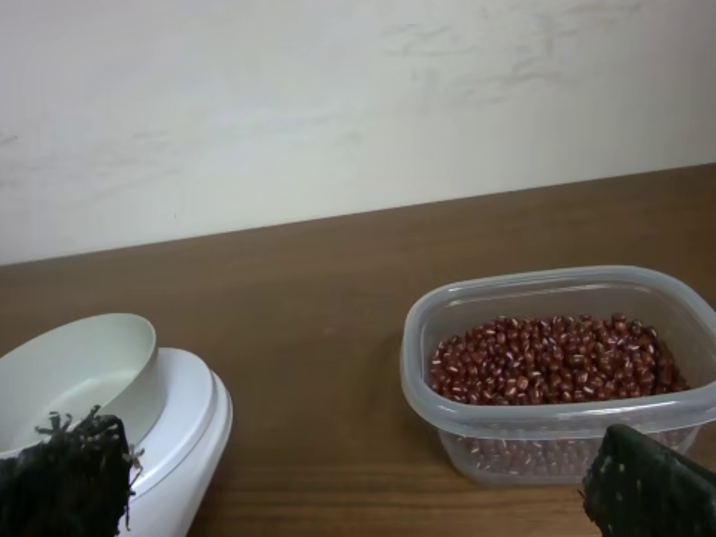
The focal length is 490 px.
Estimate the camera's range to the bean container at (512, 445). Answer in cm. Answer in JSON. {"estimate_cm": 23.2}
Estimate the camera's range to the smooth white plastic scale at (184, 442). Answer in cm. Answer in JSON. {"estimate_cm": 28.6}
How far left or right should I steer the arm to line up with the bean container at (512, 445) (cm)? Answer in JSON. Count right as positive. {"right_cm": 6.9}
